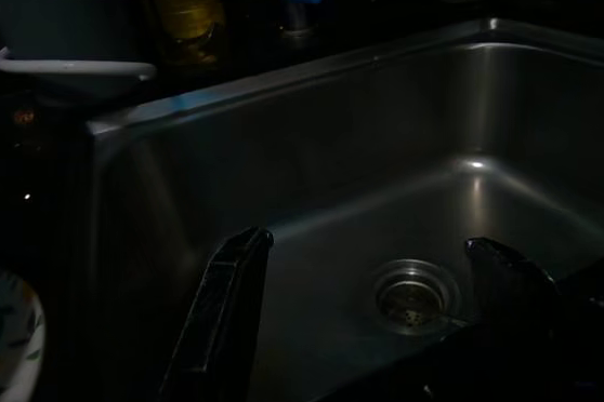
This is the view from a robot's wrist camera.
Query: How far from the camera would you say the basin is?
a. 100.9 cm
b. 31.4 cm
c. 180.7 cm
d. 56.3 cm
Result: d.
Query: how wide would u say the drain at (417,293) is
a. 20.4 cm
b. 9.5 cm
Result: b.
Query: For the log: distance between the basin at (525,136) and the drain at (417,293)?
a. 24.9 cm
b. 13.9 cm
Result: a.
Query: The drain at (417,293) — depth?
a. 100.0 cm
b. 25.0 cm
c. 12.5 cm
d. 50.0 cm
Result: d.
